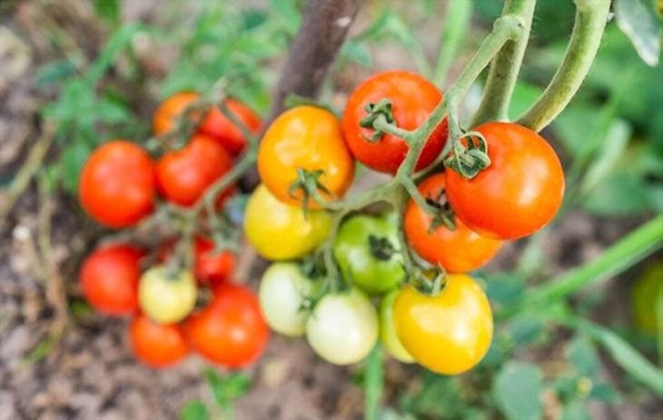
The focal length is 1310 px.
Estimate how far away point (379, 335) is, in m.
0.44
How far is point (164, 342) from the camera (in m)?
0.49
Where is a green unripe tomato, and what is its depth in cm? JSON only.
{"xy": [370, 253], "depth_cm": 43.3}
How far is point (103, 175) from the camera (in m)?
0.48
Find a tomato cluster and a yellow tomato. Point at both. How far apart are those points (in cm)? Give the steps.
Tomato cluster: pixel (378, 240), depth ≈ 43.1 cm
Yellow tomato: pixel (445, 325), depth ≈ 39.0 cm
Difference in the image plane ≈ 3.1 cm
Depth difference = 43.1 - 39.0 = 4.1 cm
Straight-line distance = √(difference in the image plane² + depth difference²) = √(3.1² + 4.1²) = 5.1 cm
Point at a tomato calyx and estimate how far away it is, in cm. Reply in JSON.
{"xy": [469, 155], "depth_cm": 35.1}
